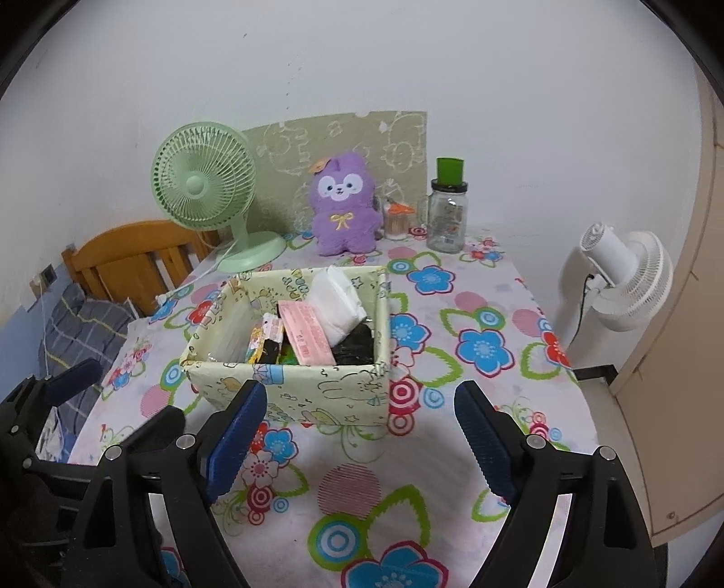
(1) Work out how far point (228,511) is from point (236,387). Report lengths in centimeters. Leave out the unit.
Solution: 13
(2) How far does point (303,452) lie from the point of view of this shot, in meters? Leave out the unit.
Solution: 0.25
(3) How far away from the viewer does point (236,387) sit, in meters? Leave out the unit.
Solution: 0.23
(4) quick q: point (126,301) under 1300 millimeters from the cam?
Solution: yep
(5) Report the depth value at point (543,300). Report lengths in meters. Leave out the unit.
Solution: 0.75
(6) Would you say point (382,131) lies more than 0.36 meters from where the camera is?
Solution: yep
